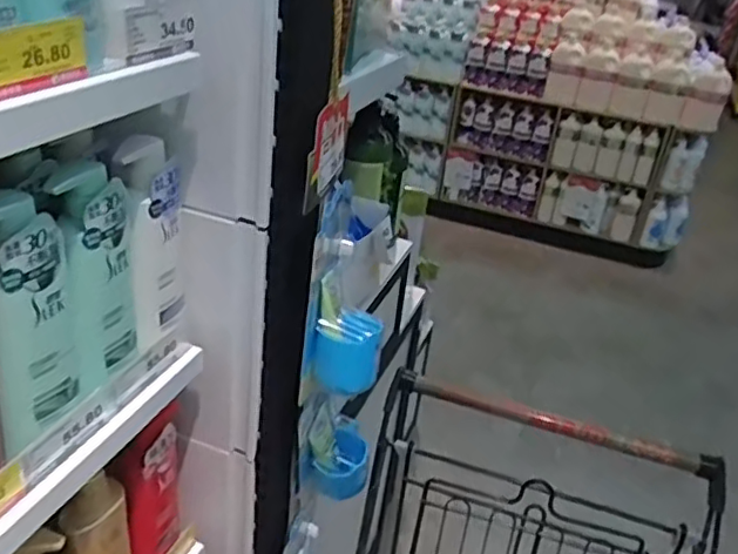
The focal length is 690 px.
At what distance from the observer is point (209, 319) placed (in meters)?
0.740

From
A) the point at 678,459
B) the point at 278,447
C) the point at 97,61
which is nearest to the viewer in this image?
the point at 97,61

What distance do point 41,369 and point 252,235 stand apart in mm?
227

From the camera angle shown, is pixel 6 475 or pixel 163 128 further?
pixel 163 128

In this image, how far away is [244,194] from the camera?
2.154ft

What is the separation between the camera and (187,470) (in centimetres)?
85.7

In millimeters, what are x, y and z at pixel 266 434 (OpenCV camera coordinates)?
(-117, 181, 795)

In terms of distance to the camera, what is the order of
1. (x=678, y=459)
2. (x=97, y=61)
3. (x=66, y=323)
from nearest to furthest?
(x=97, y=61), (x=66, y=323), (x=678, y=459)

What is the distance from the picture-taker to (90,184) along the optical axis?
542mm

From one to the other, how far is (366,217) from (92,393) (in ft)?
1.666

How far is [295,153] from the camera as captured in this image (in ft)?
2.059

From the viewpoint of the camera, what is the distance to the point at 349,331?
0.734m

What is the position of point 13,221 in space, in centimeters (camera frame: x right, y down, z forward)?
(-24.4, -3.8, 47.6)

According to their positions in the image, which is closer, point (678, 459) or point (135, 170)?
point (135, 170)

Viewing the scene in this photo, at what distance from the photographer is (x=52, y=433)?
554 millimetres

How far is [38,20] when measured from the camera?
1.421 ft

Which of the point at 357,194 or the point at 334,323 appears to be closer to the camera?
the point at 334,323

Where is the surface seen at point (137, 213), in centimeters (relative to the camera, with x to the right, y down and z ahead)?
(-20.1, -5.5, 60.2)

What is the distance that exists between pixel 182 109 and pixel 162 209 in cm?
9.6

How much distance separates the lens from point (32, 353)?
0.516m

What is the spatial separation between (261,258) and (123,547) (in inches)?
13.18

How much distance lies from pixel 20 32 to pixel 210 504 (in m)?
0.634

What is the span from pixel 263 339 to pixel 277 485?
216 mm
